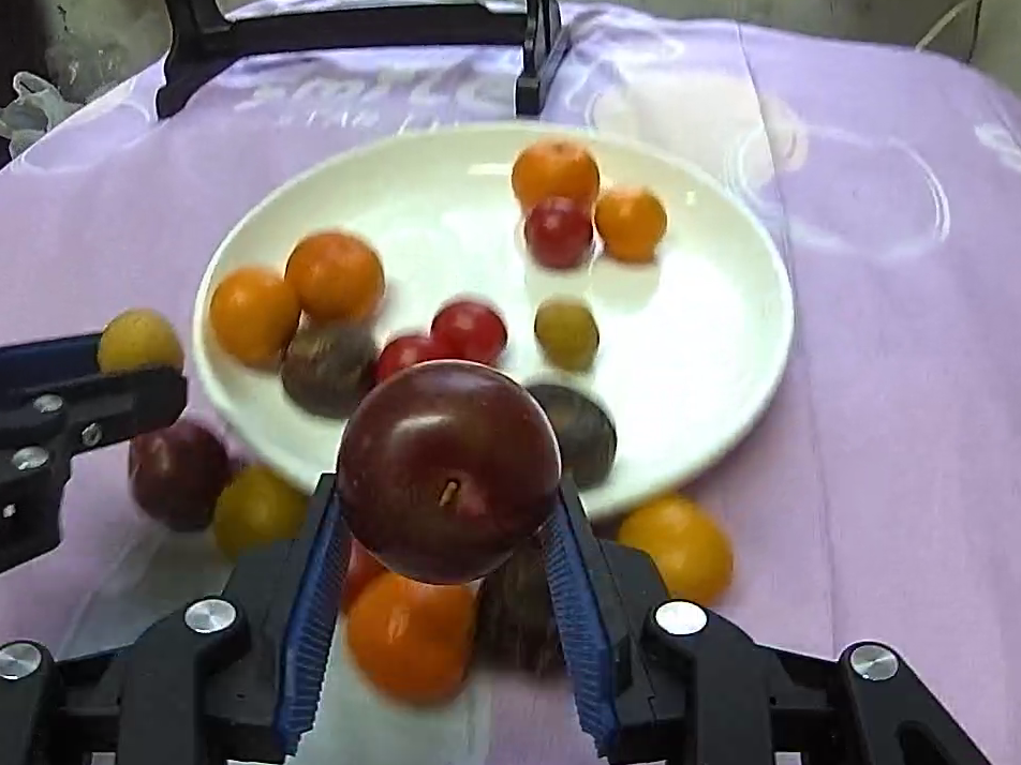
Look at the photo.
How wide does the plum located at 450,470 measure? 3.8 centimetres
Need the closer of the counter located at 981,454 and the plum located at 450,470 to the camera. the plum
